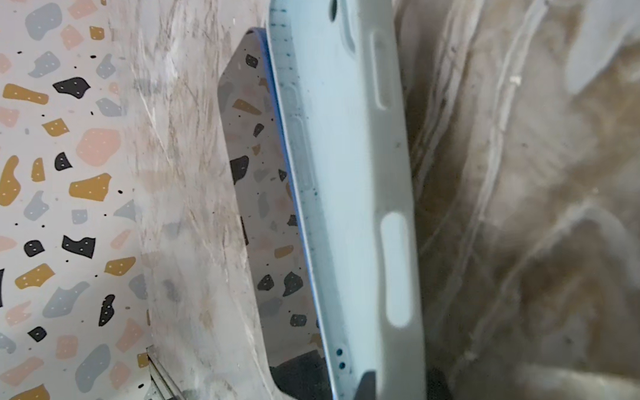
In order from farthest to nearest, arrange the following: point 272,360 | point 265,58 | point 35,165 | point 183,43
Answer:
1. point 35,165
2. point 183,43
3. point 272,360
4. point 265,58

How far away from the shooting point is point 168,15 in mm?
333

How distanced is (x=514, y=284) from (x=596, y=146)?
3.5 cm

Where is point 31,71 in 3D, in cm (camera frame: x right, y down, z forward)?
(-42.0, -18.7, 68.8)

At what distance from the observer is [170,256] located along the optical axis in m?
0.454

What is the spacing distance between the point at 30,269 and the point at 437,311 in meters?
0.721

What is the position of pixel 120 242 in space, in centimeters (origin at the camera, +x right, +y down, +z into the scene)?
(-30.6, 5.8, 72.4)

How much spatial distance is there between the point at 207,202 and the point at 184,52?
0.103 meters

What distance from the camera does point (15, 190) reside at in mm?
677

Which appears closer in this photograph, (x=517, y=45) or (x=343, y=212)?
(x=517, y=45)

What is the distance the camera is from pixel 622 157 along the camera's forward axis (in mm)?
59

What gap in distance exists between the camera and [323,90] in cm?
13.8

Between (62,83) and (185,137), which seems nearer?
(185,137)

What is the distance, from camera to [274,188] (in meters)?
0.179

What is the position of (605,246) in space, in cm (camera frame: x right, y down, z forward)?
(5.2, 0.8, 6.5)

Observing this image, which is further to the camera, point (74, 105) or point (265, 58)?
point (74, 105)

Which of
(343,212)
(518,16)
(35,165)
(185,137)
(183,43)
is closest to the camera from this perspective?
(518,16)

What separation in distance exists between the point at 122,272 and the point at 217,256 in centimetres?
49.1

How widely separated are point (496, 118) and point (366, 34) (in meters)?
0.034

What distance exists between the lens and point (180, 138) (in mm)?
350

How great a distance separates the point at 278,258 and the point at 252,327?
88 millimetres

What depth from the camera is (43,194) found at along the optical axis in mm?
689

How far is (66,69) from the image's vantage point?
705 mm
